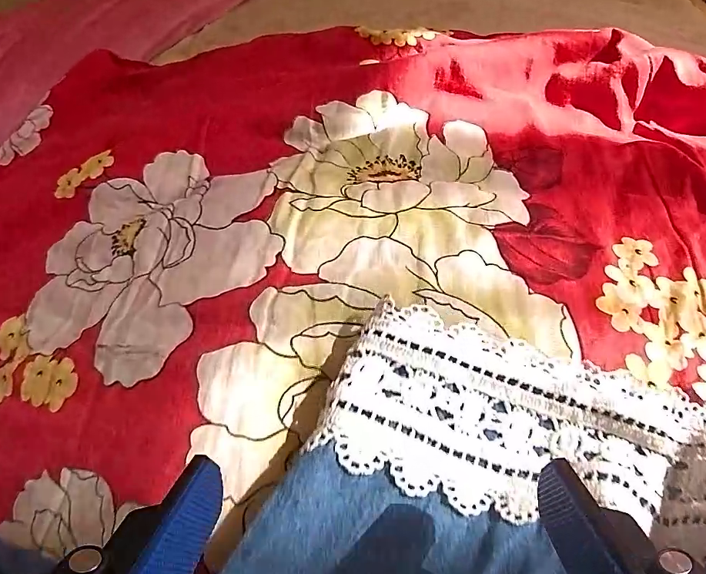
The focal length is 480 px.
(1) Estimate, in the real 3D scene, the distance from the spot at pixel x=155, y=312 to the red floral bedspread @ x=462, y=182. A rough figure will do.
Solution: about 17 centimetres
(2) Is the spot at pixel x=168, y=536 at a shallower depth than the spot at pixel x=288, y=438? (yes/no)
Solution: yes
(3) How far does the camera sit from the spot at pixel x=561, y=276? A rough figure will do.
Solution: about 20 centimetres
